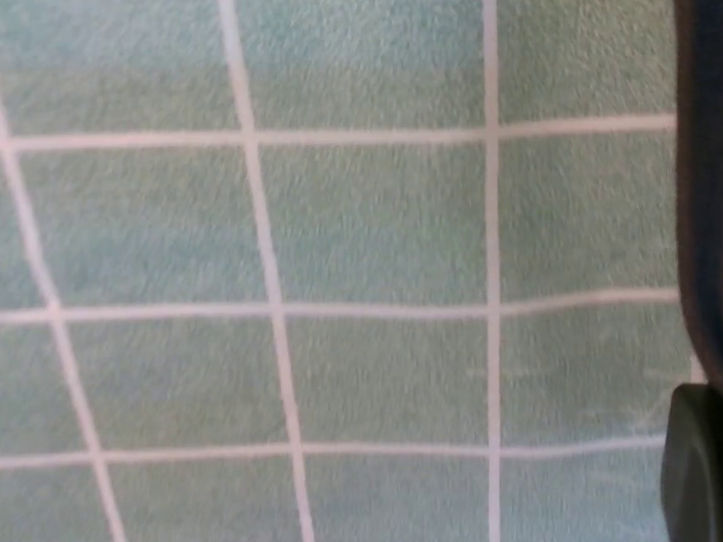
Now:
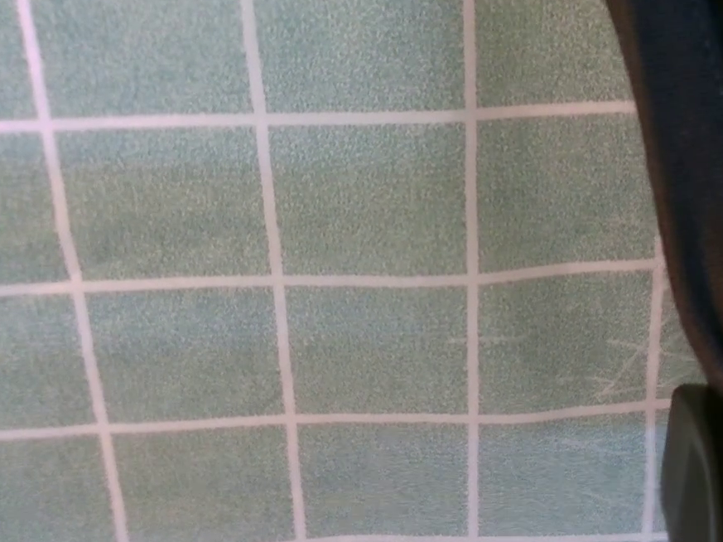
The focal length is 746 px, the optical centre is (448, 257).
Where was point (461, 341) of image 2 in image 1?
[481, 373]
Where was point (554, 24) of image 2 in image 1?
[594, 25]
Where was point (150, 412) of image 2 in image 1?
[144, 441]
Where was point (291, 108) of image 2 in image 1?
[284, 126]
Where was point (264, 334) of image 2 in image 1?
[263, 365]
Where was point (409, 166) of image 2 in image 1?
[421, 189]
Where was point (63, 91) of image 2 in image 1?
[21, 107]
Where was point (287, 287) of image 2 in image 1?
[287, 316]
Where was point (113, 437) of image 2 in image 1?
[108, 465]
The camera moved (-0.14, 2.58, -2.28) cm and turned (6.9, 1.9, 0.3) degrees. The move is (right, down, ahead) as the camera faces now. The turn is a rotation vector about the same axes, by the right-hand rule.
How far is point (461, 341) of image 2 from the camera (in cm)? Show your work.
In image 1: (481, 373)
Lens distortion: small
Corrected for the turn = (481, 373) rotated by (-6.9, -1.9, -0.3) degrees = (458, 467)
Disparity in y = 467 - 341 = 126 px
Pixels from centre = 467 - 257 = 210 px
Depth = (focal length * move down - pixels from centre * move ahead) / disparity = (746 * 2.58 - 210 * (-2.28)) / 126 = (1924.68 - (-478.8)) / 126 = 2403.48 / 126 = 19.1 cm
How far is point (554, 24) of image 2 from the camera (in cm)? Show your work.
In image 1: (594, 25)
Lens distortion: small
Corrected for the turn = (594, 25) rotated by (-6.9, -1.9, -0.3) degrees = (564, 121)
Disparity in y = 121 - 24 = 97 px
Pixels from centre = 121 - 257 = -136 px
Depth = (focal length * move down - pixels from centre * move ahead) / disparity = (746 * 2.58 - (-136) * (-2.28)) / 97 = (1924.68 - 310.08) / 97 = 1614.6 / 97 = 16.6 cm
